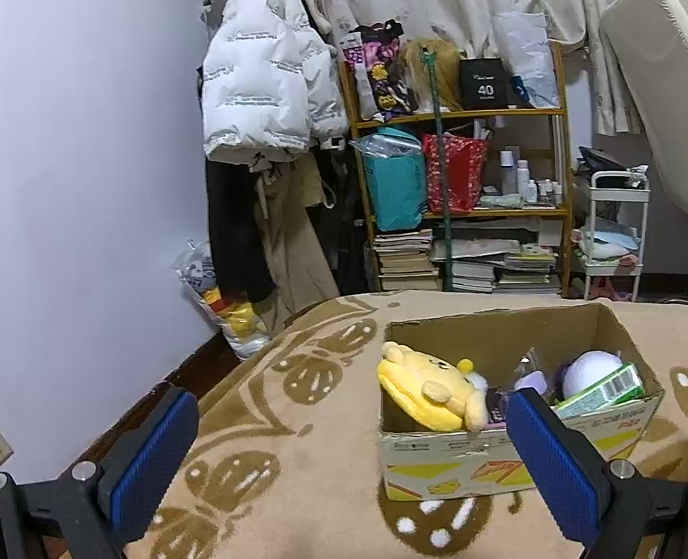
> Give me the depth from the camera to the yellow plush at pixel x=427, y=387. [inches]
9.1 inches or so.
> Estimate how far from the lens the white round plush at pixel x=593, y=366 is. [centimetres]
Close to 27.4 centimetres.
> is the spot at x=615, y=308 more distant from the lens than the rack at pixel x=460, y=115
No.
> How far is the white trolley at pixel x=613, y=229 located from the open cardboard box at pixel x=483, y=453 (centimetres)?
Roughly 105.6 centimetres in a straight line.
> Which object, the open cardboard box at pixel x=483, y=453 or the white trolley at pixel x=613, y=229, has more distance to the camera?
Probably the white trolley.
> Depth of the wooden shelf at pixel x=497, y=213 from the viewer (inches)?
Somewhere near 42.6 inches.
